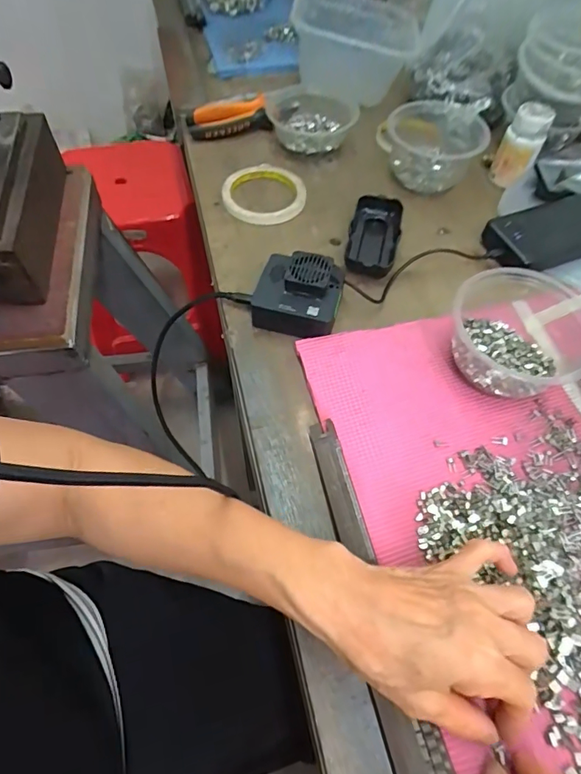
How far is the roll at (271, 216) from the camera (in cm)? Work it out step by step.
Edge pixels: (220, 194), (306, 194)
True span ≈ 10.1 cm
Span in pixels = 306 - 220 = 86 px
Focal length ≈ 460 px
Depth = focal length * true span / span in pixels = 460 * 10.1 / 86 = 54.0 cm
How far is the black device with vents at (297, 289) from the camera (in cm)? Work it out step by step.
Edge pixels: (252, 294), (342, 294)
True span ≈ 8.6 cm
Span in pixels = 342 - 252 = 90 px
Depth = focal length * true span / span in pixels = 460 * 8.6 / 90 = 44.0 cm
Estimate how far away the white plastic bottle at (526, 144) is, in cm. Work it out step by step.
Edge pixels: (540, 103), (501, 187)
True span ≈ 11.0 cm
Span in pixels = sqrt((540 - 501)^2 + (187 - 103)^2) = 93 px
Depth = focal length * true span / span in pixels = 460 * 11.0 / 93 = 54.4 cm
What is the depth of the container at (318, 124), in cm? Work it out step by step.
Edge pixels: (265, 112), (359, 112)
True span ≈ 12.3 cm
Span in pixels = 359 - 265 = 94 px
Depth = focal length * true span / span in pixels = 460 * 12.3 / 94 = 60.2 cm
